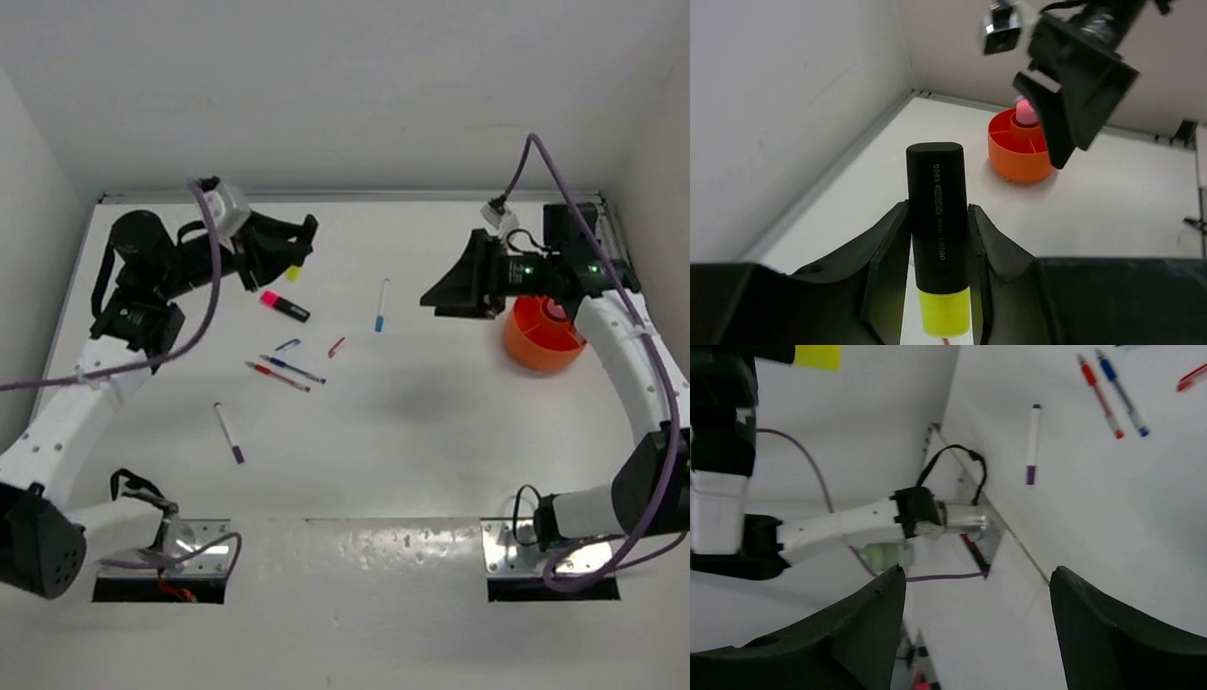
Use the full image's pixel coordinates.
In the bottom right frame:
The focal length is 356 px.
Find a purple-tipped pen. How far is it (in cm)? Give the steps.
Location: (1032, 443)
Opposite edges: (1030, 484), (1036, 404)
Size in the image = √((1036 - 1030)² + (484 - 404)²) = 80 px
Actual size ≈ 12.2 cm
Depth = focal length × actual size / size in the image = 356 × 12.2 / 80 = 54.3 cm
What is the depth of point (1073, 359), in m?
0.474
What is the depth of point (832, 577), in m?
1.105
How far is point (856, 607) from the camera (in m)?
0.096
